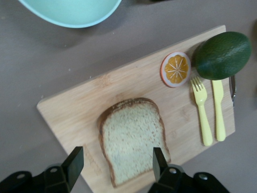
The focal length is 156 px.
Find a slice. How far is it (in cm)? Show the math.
Location: (132, 136)
Edges: (101, 149), (164, 130)
Span in pixels = √((164 − 101)² + (149 − 130)²) = 66 px
True span ≈ 10.9 cm
Depth = focal length × true span / span in pixels = 156 × 10.9 / 66 = 25.8 cm
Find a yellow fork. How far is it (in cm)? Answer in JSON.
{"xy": [202, 112], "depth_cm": 29.9}
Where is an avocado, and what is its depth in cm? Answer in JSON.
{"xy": [222, 54], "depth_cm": 21.6}
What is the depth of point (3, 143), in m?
0.219
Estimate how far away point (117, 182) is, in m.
0.270
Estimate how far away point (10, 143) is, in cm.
22.2
